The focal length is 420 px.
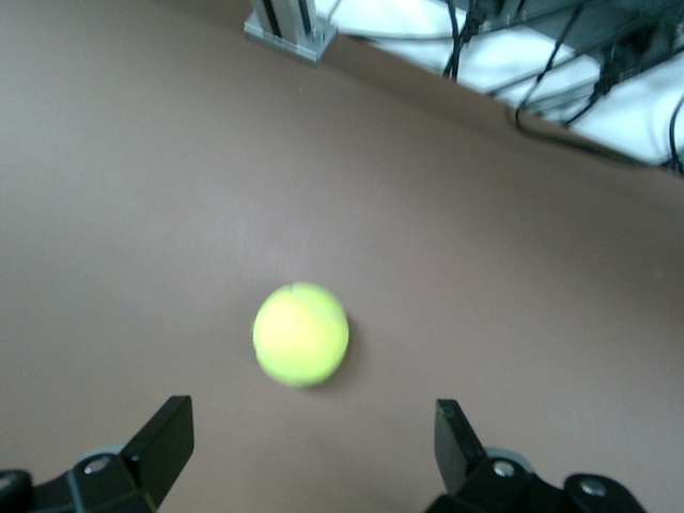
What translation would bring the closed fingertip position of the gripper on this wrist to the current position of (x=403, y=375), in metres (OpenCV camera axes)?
(0.054, 0.027, 0.140)

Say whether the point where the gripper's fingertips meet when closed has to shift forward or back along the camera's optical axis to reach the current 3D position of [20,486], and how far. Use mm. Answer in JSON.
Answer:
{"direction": "back", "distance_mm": 65}

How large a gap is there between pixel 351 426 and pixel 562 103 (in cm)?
36.1

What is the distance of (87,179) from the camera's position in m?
0.35

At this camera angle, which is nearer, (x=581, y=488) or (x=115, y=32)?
(x=581, y=488)

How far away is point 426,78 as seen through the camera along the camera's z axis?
354 millimetres

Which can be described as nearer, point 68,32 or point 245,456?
point 245,456

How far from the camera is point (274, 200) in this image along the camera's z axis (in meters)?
0.34

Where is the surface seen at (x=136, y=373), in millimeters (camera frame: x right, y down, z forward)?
(-161, 89, 317)

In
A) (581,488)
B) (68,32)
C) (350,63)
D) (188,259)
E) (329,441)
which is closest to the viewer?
(581,488)

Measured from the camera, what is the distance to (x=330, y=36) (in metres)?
0.37

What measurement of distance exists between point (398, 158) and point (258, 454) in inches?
9.93

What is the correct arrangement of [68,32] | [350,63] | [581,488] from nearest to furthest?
[581,488], [350,63], [68,32]

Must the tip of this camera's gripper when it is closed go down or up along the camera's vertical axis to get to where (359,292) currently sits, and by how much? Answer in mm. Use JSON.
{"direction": "up", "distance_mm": 34}

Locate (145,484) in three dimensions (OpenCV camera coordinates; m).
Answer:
(-0.055, 0.063, 0.114)

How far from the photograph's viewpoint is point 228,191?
0.34 metres

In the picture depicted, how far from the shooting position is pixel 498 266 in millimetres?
316

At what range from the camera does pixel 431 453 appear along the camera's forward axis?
292 mm

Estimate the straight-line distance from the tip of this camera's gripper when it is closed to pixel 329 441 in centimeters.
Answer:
15.3

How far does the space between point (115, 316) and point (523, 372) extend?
12.40 inches

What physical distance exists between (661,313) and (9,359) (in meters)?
0.50

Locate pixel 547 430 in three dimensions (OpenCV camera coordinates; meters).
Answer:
(0.144, 0.122, 0.290)

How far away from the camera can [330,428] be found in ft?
0.98

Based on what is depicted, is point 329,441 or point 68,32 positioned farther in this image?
point 68,32

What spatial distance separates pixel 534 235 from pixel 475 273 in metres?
0.06

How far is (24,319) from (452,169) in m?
0.37

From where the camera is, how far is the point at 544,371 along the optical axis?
298 mm
